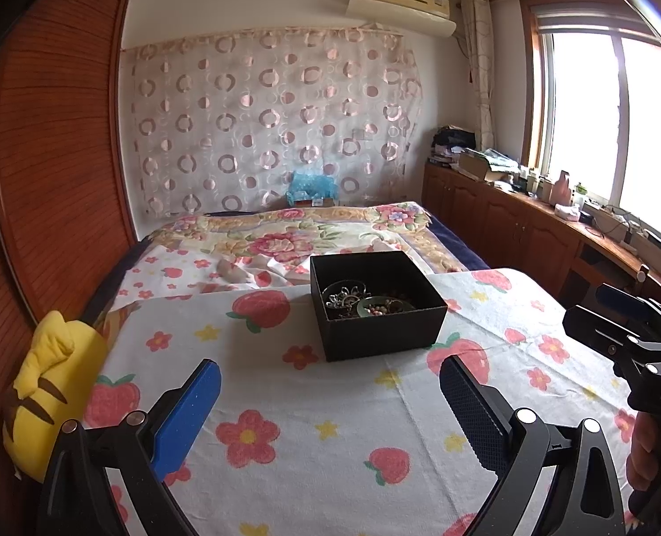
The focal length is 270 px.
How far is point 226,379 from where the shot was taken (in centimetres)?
24.0

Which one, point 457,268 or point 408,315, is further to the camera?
point 457,268

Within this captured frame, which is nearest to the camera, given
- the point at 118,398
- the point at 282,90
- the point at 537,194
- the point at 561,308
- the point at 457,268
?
the point at 118,398

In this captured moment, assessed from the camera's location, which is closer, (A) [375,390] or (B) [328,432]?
(B) [328,432]

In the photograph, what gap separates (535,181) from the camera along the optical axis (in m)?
1.38

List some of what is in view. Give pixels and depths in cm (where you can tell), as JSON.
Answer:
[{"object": "circle-patterned curtain", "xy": [269, 123], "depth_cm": 177.0}, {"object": "cluttered wooden cabinet", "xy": [509, 212], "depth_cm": 134.2}, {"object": "bright window", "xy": [607, 114]}, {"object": "yellow plush toy", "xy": [51, 389]}, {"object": "black box", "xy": [376, 305]}, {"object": "wooden wardrobe", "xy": [56, 159]}]

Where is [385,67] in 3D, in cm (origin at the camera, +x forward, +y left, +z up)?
(167.2, -42.4, 156.6)

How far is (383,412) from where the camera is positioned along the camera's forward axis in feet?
0.71

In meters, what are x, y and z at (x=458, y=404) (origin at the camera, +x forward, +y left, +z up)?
(0.086, -0.049, -0.052)

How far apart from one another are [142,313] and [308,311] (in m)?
0.24

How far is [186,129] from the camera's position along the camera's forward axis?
162.5 cm

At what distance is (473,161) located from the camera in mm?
1588

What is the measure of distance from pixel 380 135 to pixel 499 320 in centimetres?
197.7

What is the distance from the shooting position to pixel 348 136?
194.1cm

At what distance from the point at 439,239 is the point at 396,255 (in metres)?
0.96

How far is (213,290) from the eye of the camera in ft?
2.35

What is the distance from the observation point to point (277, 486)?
152 mm

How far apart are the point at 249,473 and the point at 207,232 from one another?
1.22 m
